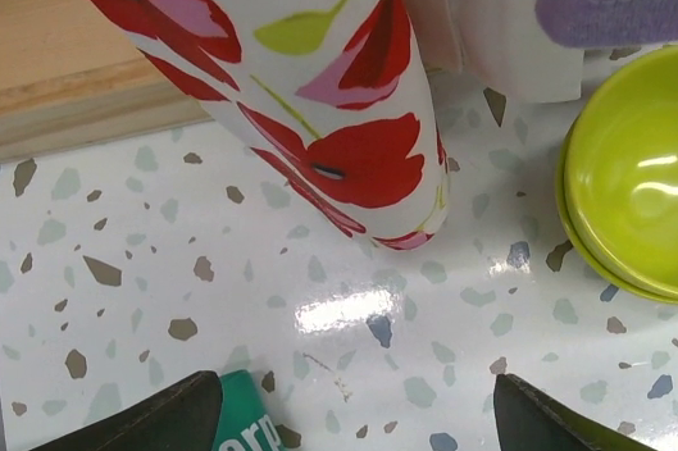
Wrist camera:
Moving straight along its axis, the tool tip reaches the level of the lime green bowl at pixel (x=676, y=167) after 0.130 m.
The off-center distance of the purple cloth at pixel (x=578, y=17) from the gripper centerline is 0.043 m to the right.
The distance from the fingertips to the wooden tray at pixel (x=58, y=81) is 0.260 m.
